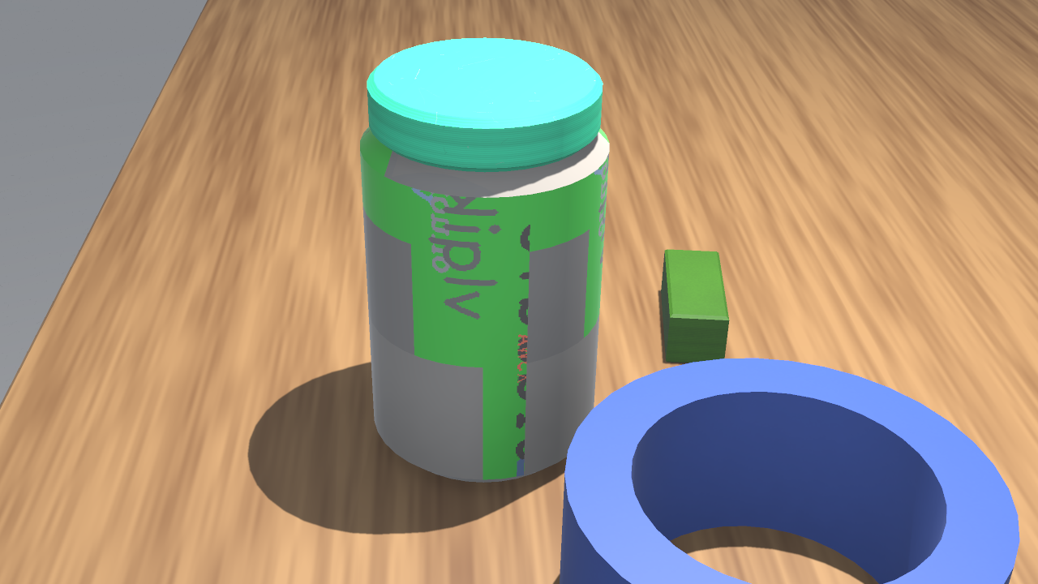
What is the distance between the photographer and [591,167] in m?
0.332

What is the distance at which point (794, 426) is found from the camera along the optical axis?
338 mm

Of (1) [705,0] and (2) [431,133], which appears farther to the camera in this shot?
(1) [705,0]

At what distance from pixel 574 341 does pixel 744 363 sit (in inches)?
1.92

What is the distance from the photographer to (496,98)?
0.323 meters

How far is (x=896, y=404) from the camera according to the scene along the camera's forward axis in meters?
0.330

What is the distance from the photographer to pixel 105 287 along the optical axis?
46.9cm

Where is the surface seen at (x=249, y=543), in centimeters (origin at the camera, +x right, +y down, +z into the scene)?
(-7.7, 7.1, 34.9)

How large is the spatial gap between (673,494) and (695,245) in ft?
0.595

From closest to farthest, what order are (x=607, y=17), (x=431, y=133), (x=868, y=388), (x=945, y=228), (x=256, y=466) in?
1. (x=431, y=133)
2. (x=868, y=388)
3. (x=256, y=466)
4. (x=945, y=228)
5. (x=607, y=17)

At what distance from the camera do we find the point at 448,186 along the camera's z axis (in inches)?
12.57

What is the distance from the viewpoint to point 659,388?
1.098ft

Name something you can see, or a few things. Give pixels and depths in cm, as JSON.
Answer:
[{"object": "jar", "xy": [483, 253], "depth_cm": 32.6}]

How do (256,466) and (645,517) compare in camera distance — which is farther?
(256,466)

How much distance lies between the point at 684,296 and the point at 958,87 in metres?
0.316

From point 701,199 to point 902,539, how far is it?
243 millimetres

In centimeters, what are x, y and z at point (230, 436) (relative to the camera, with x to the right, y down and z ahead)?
(-9.2, 4.6, 39.1)

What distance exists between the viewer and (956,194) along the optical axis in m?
0.552
